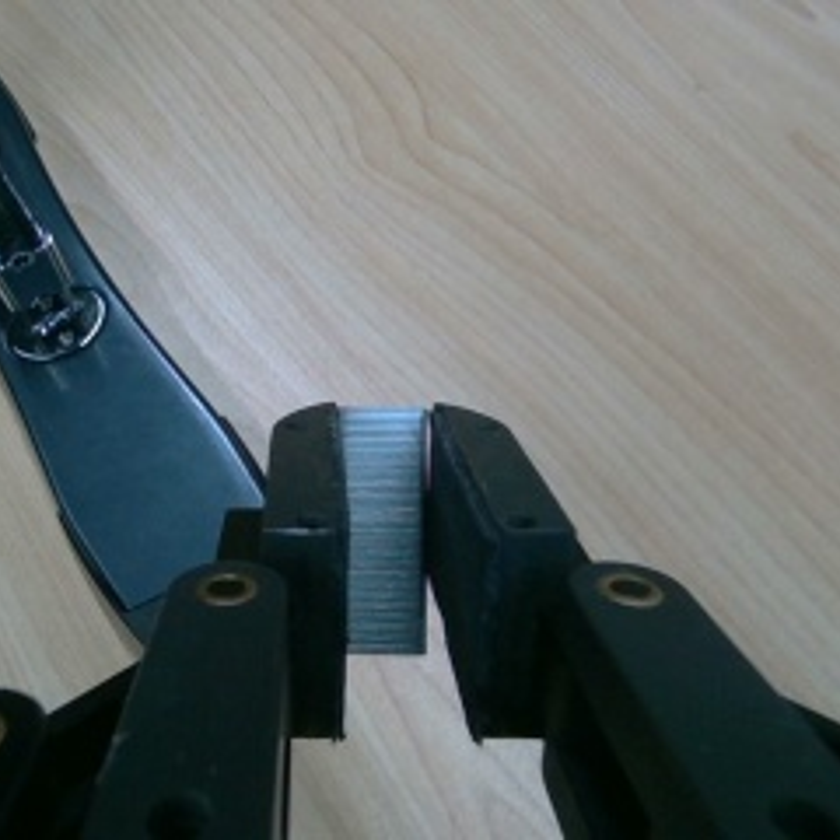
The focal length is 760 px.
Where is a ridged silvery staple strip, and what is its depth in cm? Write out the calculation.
Position in the image: (379, 428)
Opposite edges: (383, 411), (383, 652)
Span in pixels = 652 - 411 = 241 px
Real span ≈ 3.4 cm
Distance from the camera = focal length * real span / span in pixels = 760 * 3.4 / 241 = 10.7 cm
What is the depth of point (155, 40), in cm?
28.5
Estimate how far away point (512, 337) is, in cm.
23.3
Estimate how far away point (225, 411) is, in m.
0.222
